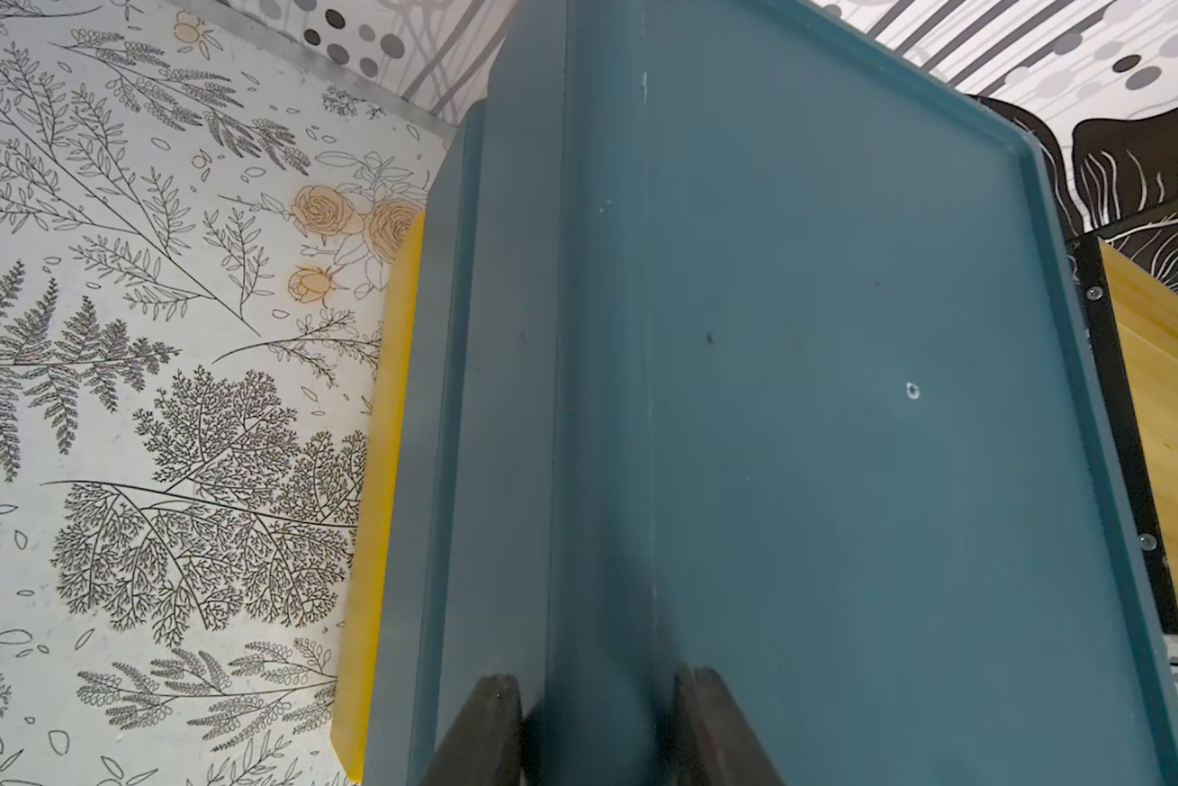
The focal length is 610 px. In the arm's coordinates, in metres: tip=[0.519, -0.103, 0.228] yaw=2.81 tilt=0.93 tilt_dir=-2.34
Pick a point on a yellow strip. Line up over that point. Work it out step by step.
Yellow strip: at (357, 655)
Going straight down, the gripper lands at: (588, 696)
Error right in the image: about -0.004 m
Error up in the image: about -0.007 m (as if seen from straight overhead; perspective puts the point's pixel above the landing spot)
Image right, in the arm's axes = (cos(yaw), sin(yaw)) = (cos(2.81), sin(2.81)) = (-0.946, 0.326)
Image up, in the arm's axes = (-sin(yaw), cos(yaw)) = (-0.326, -0.946)
Move = error right * image right + error up * image up = -0.004 * (-0.946, 0.326) + (-0.007) * (-0.326, -0.946) = (0.006, 0.005) m
New position = tip + move = (0.519, -0.103) + (0.006, 0.005) = (0.525, -0.098) m
Length of the move = sqrt(0.006^2 + 0.005^2) = 0.008 m
Lined up already (within 0.02 m)? 0.008 < 0.02, so yes
